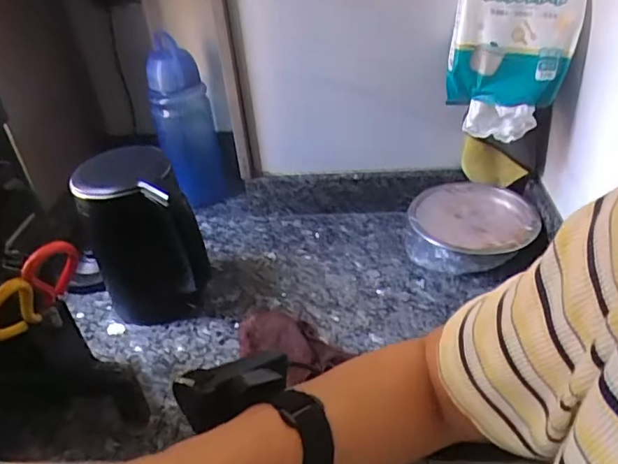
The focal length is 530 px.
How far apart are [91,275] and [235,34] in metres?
0.44

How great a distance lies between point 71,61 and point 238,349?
64.0 centimetres

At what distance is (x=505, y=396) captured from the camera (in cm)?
30.1

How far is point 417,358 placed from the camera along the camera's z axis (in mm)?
377

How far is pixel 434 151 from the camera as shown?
1.05m

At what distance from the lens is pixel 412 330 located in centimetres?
73.1

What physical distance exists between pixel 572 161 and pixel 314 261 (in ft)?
1.38

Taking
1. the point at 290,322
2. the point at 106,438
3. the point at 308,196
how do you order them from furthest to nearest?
1. the point at 308,196
2. the point at 290,322
3. the point at 106,438

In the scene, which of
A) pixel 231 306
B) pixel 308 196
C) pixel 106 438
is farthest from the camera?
pixel 308 196

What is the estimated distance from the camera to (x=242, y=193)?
40.13 inches

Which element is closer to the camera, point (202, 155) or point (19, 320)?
point (19, 320)

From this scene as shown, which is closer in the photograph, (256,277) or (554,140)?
(554,140)

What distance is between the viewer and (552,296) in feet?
0.86

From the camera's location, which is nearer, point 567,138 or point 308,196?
point 567,138

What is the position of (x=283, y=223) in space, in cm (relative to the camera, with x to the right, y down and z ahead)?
(-4.6, -1.4, 95.0)

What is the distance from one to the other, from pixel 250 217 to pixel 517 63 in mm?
512

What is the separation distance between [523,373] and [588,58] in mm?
529

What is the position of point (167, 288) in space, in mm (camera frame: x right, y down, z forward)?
(-197, 79, 739)

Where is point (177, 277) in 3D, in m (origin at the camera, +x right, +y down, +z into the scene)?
(-0.180, 0.061, 0.722)

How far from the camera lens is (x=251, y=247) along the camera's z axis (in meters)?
0.91

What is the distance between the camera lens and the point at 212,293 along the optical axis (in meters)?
0.82

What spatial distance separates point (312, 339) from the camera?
70.1 cm

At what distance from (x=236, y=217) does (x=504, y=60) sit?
0.53 metres
